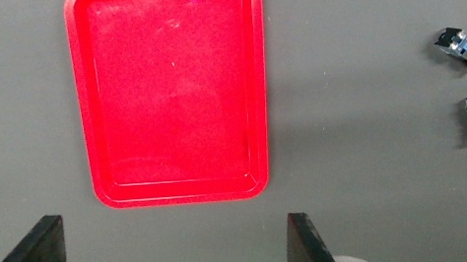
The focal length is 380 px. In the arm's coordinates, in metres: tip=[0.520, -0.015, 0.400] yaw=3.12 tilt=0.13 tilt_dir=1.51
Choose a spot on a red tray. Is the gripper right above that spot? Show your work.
Red tray: at (168, 48)
Where the gripper would land: (195, 77)
Offset right in the picture ≈ -0.037 m
Offset up in the picture ≈ 0.042 m
Picture right, in the arm's axes = (cos(yaw), sin(yaw)) = (cos(3.12), sin(3.12)) = (-1.000, 0.022)
Picture up, in the arm's axes = (-sin(yaw), cos(yaw)) = (-0.022, -1.000)
Move = offset right · picture right + offset up · picture up = -0.037 · (-1.000, 0.022) + 0.042 · (-0.022, -1.000) = (0.036, -0.043) m
New position = tip + move = (0.520, -0.015) + (0.036, -0.043) = (0.556, -0.058) m
Length of the move = √(0.036² + (-0.043)²) = 0.056 m
Lined up (within 0.02 m)? 0.056 ≥ 0.02, so no
